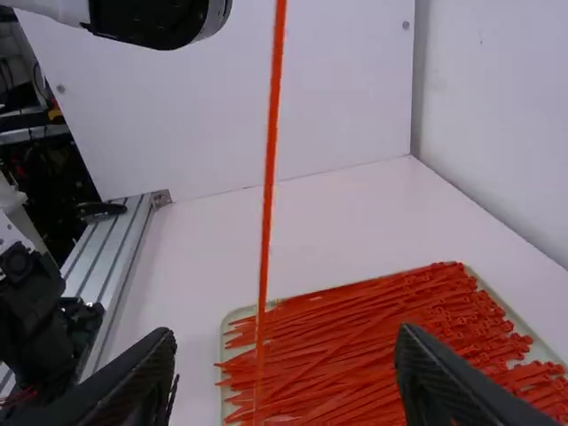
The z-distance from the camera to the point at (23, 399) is 15 in.
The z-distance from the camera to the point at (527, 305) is 18 in.
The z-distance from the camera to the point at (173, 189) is 32 in.
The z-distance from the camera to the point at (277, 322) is 19 in.
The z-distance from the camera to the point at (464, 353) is 15 in.
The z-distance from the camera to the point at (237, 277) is 23 in.
